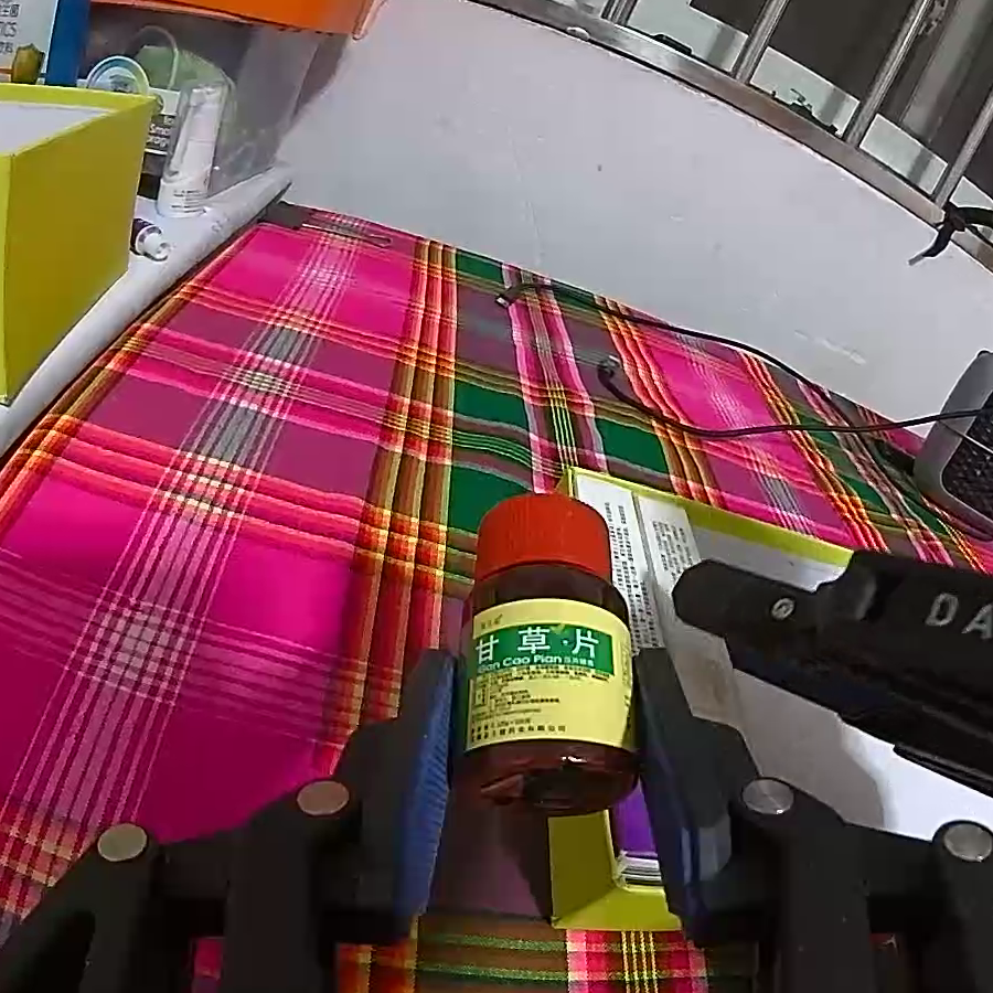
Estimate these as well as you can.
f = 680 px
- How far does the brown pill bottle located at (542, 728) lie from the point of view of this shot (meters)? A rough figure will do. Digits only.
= 0.10
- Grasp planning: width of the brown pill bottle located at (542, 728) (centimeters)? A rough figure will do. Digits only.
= 3
